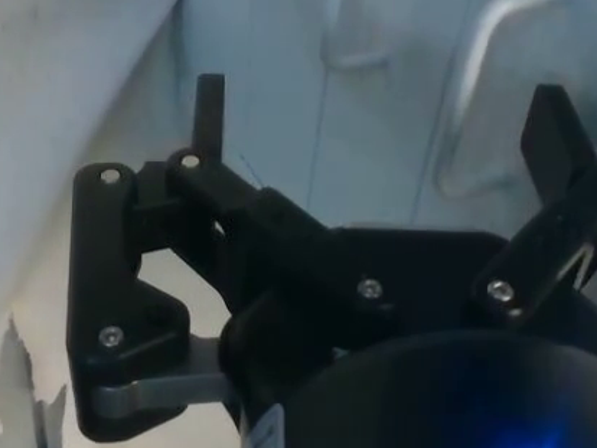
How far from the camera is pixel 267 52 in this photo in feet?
1.391

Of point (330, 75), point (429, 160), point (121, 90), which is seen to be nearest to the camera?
point (429, 160)

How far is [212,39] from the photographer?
0.487 m

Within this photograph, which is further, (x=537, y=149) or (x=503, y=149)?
(x=503, y=149)

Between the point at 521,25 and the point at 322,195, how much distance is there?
0.172m

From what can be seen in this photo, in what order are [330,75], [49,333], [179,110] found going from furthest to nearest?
[49,333] > [179,110] > [330,75]

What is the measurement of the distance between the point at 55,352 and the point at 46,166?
0.177 m

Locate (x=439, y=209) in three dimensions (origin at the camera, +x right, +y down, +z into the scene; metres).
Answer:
(0.051, -0.005, 0.319)

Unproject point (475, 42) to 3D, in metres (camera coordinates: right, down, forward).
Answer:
(0.047, -0.049, 0.237)

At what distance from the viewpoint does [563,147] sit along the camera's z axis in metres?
0.205

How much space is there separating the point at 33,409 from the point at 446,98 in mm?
507

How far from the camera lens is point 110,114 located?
531 millimetres

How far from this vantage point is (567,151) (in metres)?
0.203

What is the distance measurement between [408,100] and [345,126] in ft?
0.174

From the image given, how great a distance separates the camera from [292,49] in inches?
15.70

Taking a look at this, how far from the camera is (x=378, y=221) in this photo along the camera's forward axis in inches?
14.26

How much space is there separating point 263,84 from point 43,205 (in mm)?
186

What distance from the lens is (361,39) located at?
1.077 feet

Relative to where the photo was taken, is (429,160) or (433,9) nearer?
(433,9)

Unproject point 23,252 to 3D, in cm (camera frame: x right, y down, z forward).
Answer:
(-17.8, 1.9, 56.2)

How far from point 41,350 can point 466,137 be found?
456mm

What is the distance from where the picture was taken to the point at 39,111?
20.23 inches

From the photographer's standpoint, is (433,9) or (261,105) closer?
(433,9)
